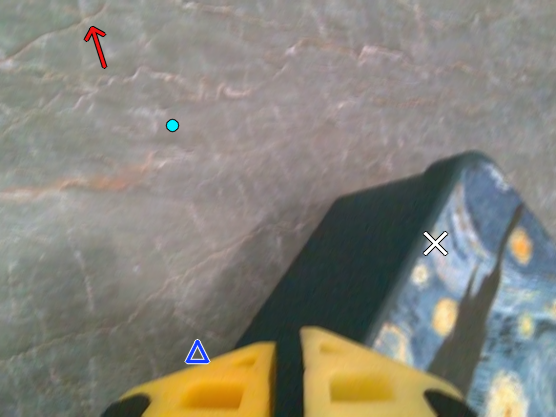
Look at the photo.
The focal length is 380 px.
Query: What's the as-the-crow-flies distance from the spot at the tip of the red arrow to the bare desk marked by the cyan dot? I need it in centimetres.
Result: 4.7
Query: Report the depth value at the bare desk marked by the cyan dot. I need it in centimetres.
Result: 15.7
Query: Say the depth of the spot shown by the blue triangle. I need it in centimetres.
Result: 14.8
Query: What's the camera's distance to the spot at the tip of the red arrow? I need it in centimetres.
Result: 14.8
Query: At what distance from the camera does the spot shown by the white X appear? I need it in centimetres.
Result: 11.2
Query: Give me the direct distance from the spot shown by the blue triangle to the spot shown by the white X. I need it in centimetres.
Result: 9.8
